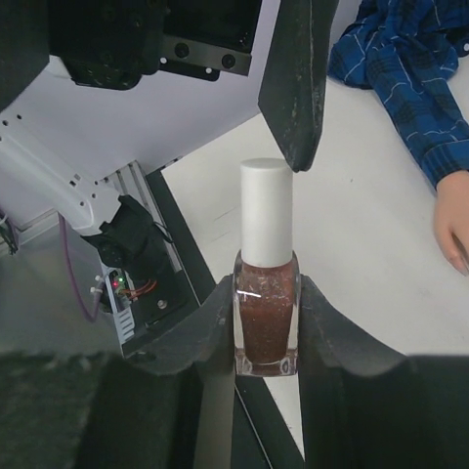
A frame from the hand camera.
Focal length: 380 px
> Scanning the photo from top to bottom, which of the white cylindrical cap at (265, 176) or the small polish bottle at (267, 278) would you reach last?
the small polish bottle
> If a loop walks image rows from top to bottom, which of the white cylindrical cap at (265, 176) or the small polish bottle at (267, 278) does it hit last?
the small polish bottle
